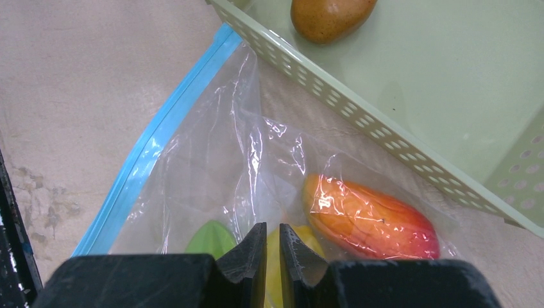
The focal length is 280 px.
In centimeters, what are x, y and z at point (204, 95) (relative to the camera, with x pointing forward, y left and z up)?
(25.5, 6.6, 5.7)

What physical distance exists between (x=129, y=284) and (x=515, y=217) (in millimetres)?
204

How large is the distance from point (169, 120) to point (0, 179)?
0.770 ft

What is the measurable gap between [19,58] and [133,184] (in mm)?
240

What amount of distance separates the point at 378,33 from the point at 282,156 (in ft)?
0.467

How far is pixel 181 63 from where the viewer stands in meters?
0.262

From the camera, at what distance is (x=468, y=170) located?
0.242 meters

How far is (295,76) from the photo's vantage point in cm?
22.9

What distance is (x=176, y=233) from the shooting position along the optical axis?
0.830 feet

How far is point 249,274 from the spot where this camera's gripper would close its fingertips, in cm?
6.9

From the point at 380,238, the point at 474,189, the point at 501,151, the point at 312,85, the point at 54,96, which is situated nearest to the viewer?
the point at 474,189

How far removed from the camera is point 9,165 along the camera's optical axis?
0.265 metres

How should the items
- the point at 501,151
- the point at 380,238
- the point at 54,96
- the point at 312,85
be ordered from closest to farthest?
1. the point at 380,238
2. the point at 312,85
3. the point at 501,151
4. the point at 54,96

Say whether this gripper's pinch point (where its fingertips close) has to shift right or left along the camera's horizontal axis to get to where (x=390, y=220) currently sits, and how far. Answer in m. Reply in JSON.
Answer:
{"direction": "right", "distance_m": 0.084}

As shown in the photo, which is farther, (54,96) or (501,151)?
(54,96)

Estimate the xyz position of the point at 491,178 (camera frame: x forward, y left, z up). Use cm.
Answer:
(23.6, -18.4, -1.8)

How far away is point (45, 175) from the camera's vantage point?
0.864ft

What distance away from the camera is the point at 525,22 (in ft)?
0.803

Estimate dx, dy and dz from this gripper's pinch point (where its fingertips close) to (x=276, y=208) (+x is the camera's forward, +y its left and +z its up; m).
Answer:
(0.102, -0.002, -0.010)

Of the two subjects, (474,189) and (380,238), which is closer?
(474,189)

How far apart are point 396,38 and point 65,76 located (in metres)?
0.315

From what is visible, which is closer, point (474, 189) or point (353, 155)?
point (474, 189)

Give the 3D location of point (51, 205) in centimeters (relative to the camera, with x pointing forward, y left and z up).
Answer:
(26.2, 21.4, -4.6)

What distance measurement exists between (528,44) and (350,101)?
192mm

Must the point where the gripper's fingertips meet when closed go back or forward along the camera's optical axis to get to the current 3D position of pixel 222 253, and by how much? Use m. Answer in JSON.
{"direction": "forward", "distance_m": 0.070}

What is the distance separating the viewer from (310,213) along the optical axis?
215 millimetres

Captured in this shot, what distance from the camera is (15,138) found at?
26.6 centimetres
